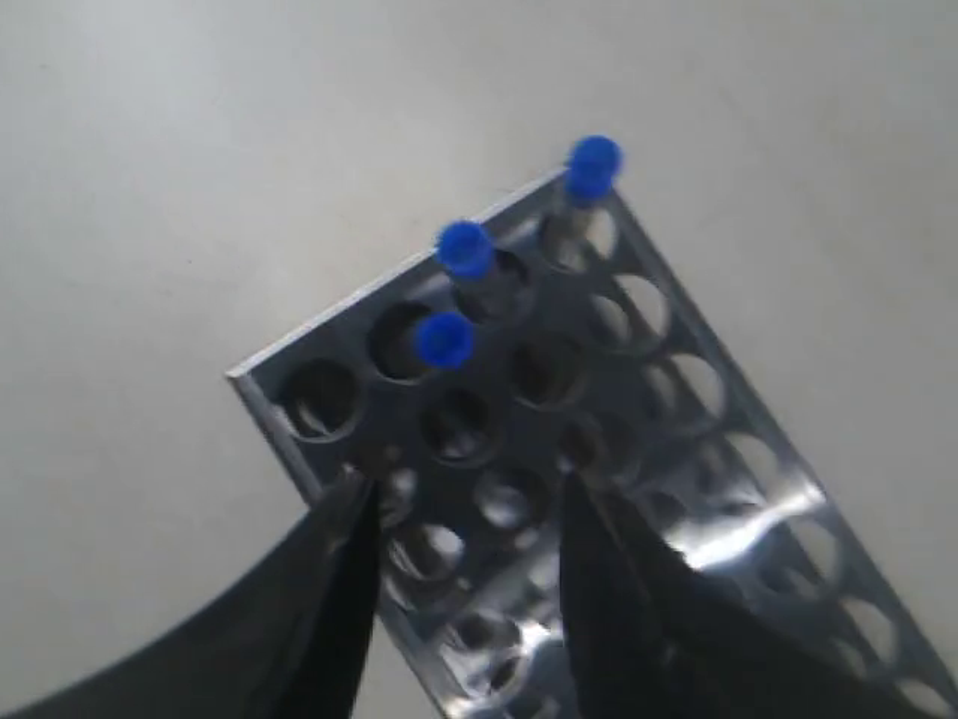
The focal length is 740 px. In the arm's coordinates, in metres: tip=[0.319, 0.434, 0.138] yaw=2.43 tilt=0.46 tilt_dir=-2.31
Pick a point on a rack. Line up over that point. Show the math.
Rack: pixel (267, 393)
Where the gripper would land: (466, 482)
Error right in the picture ≈ -0.049 m
Error up in the picture ≈ 0.021 m
Picture right, in the arm's axes = (cos(yaw), sin(yaw)) = (cos(2.43), sin(2.43)) = (-0.757, 0.653)
Picture up, in the arm's axes = (-sin(yaw), cos(yaw)) = (-0.653, -0.757)
Move = error right * picture right + error up * picture up = -0.049 * (-0.757, 0.653) + 0.021 * (-0.653, -0.757) = (0.023, -0.048) m
New position = tip + move = (0.319, 0.434) + (0.023, -0.048) = (0.342, 0.386) m
Distance to move = sqrt(0.023^2 + (-0.048)^2) = 0.053 m
Lined up already (within 0.02 m)? 0.053 >= 0.02, so no
